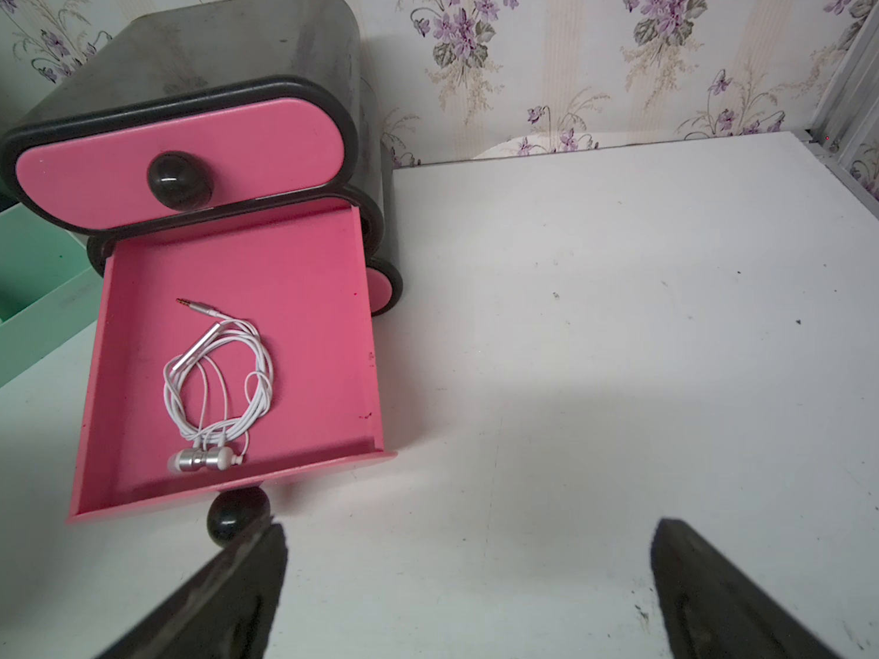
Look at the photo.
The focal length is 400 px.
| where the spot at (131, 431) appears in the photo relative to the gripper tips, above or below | above |
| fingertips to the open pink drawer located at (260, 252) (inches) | 10 |
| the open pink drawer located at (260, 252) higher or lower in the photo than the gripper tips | higher |
